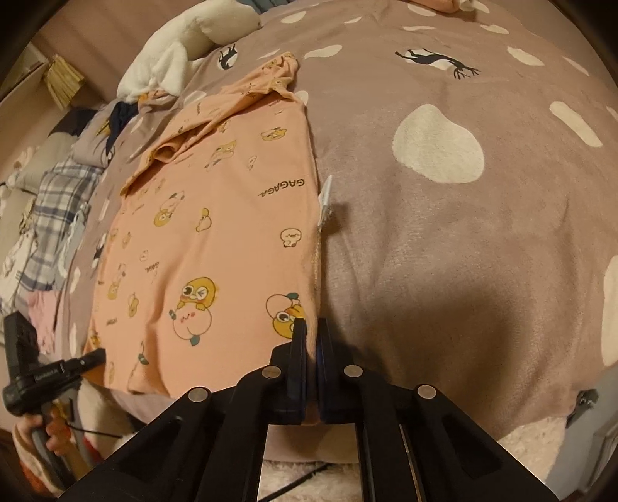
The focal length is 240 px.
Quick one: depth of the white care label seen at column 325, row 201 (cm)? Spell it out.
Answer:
Thirteen centimetres.
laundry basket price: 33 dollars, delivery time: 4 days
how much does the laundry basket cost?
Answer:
33 dollars
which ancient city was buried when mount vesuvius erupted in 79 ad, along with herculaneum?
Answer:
pompeii
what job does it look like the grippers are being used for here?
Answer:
it looks like a piece of clothing laid out on a bed is being handled, maybe to fold it.
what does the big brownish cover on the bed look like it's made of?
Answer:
soft, plush fabric
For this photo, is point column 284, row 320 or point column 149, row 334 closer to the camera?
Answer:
Point column 284, row 320.
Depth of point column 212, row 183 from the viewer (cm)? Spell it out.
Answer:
Twenty centimetres.
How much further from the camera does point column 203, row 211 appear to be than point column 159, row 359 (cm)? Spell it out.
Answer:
Four centimetres.
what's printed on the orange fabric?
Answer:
it has little cartoon characters, some of them yellow, scattered over it along with some lettering.
